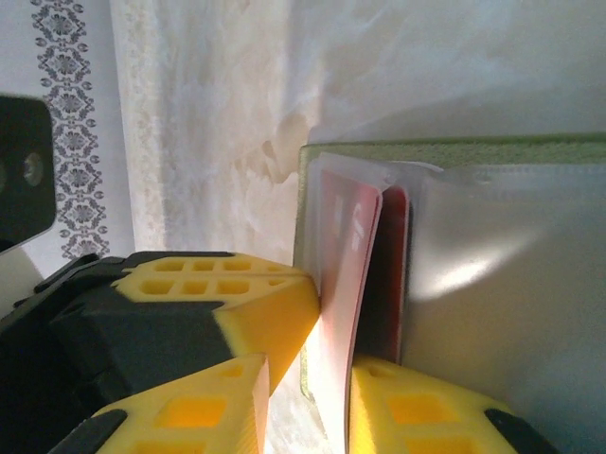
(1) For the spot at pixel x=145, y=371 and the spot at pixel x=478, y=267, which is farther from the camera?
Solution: The spot at pixel x=145, y=371.
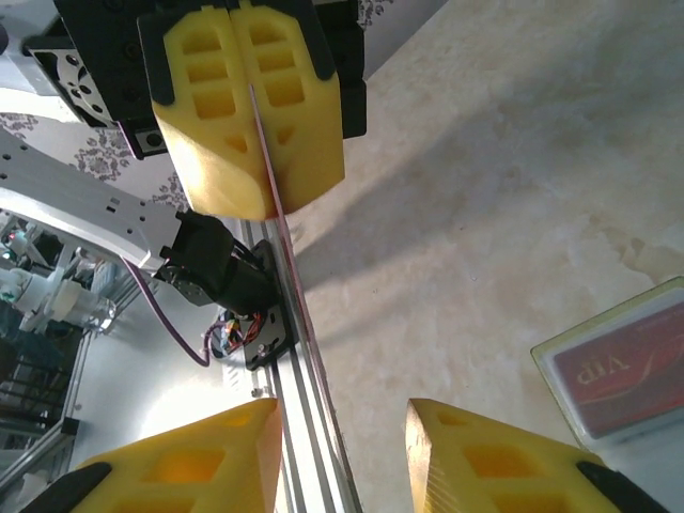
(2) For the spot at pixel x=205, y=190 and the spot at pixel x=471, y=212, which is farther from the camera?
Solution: The spot at pixel x=471, y=212.
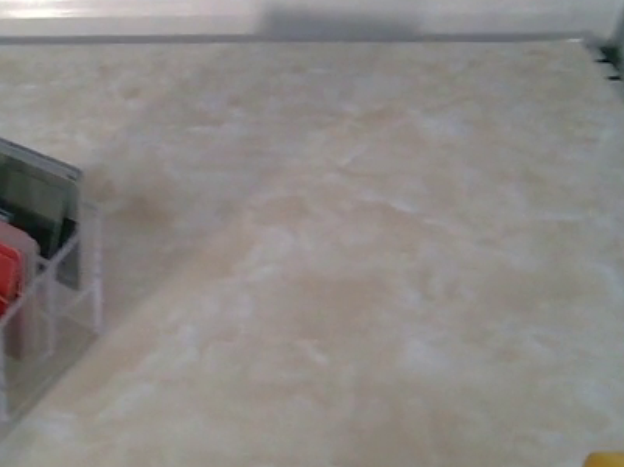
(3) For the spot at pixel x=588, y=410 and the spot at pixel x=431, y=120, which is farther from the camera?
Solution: The spot at pixel x=431, y=120.
